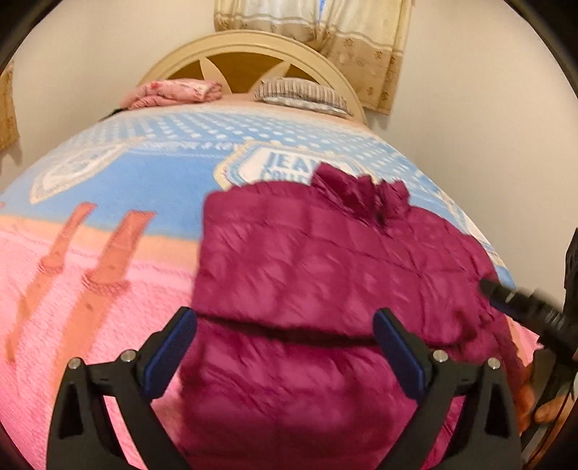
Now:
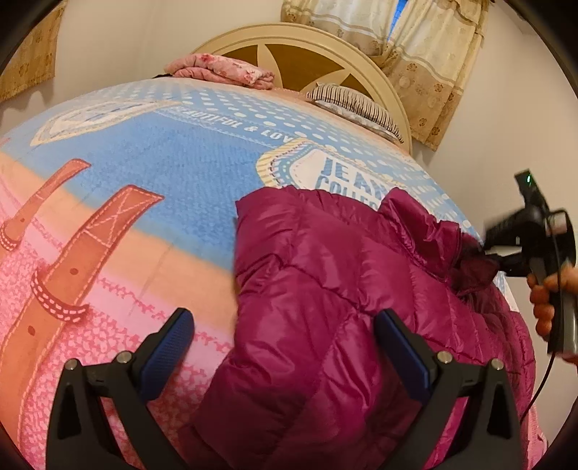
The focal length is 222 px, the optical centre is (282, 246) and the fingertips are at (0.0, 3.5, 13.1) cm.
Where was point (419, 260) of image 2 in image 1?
[347, 210]
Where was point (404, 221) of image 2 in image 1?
[329, 185]
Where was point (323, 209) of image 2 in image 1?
[256, 194]
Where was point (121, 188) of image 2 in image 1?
[125, 213]
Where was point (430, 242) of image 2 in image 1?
[351, 194]
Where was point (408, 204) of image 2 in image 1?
[328, 172]
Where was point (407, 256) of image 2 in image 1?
[336, 210]
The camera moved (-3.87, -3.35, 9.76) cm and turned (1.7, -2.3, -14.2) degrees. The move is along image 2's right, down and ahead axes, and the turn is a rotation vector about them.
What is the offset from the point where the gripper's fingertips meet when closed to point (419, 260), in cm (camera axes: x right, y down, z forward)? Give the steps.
In image 1: (347, 210)
Lens distortion: too large to triangulate
Estimated depth ≈ 21.3 cm
Right of the camera ≈ 15.4 cm
Down from the camera ≈ 1.6 cm
Offset = (right, down, depth) - fingertips = (15.4, 1.6, 21.3) - (0.0, 3.5, 13.1) = (15.4, -1.9, 8.2) cm
Between the fingers? no
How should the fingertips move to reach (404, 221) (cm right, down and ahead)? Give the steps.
In image 1: (329, 185)
Lens distortion: too large to triangulate
Estimated depth ≈ 23.0 cm
Right of the camera ≈ 14.4 cm
Down from the camera ≈ -2.9 cm
Offset = (right, down, depth) - fingertips = (14.4, -2.9, 23.0) - (0.0, 3.5, 13.1) = (14.4, -6.4, 9.9) cm
Between the fingers? no
